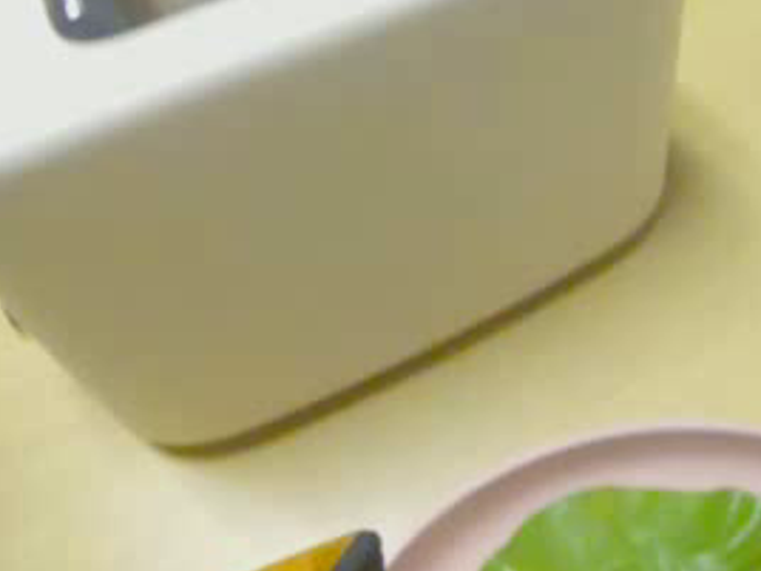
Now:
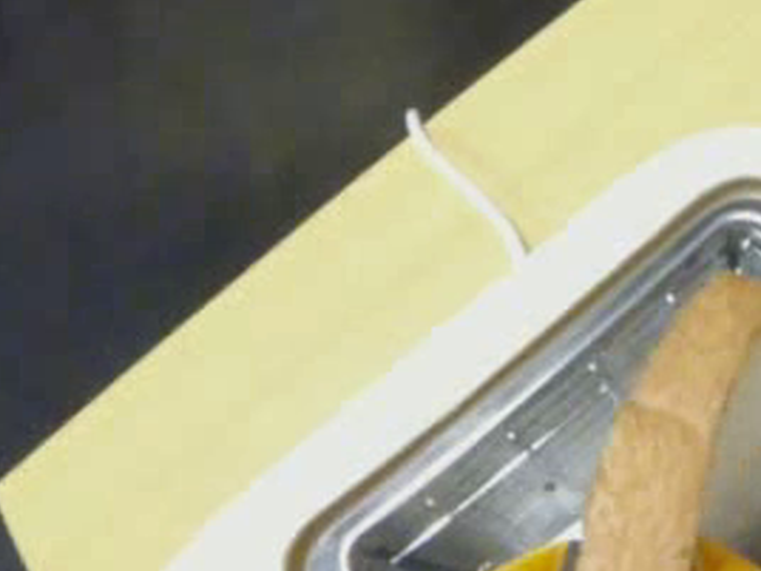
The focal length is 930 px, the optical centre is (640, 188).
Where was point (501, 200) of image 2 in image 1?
out of view
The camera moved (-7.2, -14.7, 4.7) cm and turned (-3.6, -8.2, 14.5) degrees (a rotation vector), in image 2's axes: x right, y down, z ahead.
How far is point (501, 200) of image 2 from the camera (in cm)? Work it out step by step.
Match in image 1: out of view, so can't triangulate
Depth ≈ 43.4 cm
